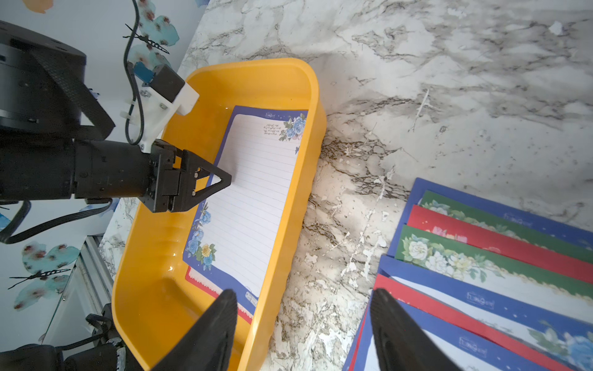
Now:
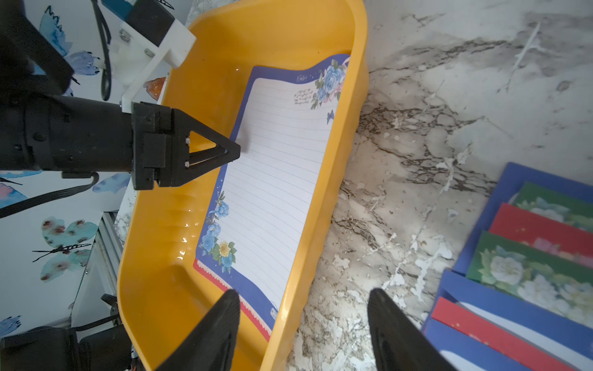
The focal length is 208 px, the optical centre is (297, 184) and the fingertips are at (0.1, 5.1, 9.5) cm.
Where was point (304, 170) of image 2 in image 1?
[276, 185]
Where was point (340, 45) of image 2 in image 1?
[305, 97]
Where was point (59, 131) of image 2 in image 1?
[98, 169]
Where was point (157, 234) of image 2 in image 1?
[151, 249]
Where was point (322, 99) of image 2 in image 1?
[291, 136]
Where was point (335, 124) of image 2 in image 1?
[299, 155]
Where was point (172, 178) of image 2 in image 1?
[182, 203]
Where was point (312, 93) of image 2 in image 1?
[280, 129]
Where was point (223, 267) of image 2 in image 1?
[204, 265]
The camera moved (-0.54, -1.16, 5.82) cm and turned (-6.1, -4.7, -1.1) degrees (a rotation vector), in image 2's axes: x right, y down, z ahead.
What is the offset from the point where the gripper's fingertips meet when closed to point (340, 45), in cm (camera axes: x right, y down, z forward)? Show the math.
Match in image 1: (305, 97)
Lens distortion: small
With the camera's turn undone = (305, 97) rotated by (6.1, 4.7, 1.1) degrees = (325, 69)
Disparity in y = 69 - 45 = 24 px
Pixels from centre = 69 - 184 = -115 px
Depth = (focal length · move down - pixels from centre · move ahead) / disparity = (208 · (-1.16) - (-115) · 5.82) / 24 = (-241.28 - (-669.3)) / 24 = 428.02 / 24 = 17.8 cm
Right of the camera ≈ 3.7 cm
Down from the camera ≈ -11.1 cm
Offset = (right, down, depth) - fingertips = (3.7, -11.1, 17.8) - (0.1, 5.1, 9.5) = (3.6, -16.2, 8.3) cm
Is that point where the fingertips would close? no
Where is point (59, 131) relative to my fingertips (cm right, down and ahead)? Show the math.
Match in image 1: (98, 169)
Lens distortion: small
With the camera's turn undone = (98, 169) rotated by (6.1, 4.7, 1.1) degrees = (126, 145)
Disparity in x = 126 - 59 = 67 px
Pixels from centre = 126 - 297 = -171 px
Depth = (focal length · move right - pixels from centre · move ahead) / disparity = (208 · (-0.54) - (-171) · 5.82) / 67 = (-112.32 - (-995.22)) / 67 = 882.9 / 67 = 13.2 cm
Right of the camera ≈ -15.2 cm
Down from the camera ≈ -3.1 cm
Offset = (right, down, depth) - fingertips = (-15.2, -3.1, 13.2) - (0.1, 5.1, 9.5) = (-15.3, -8.2, 3.7) cm
Is that point where the fingertips would close? no
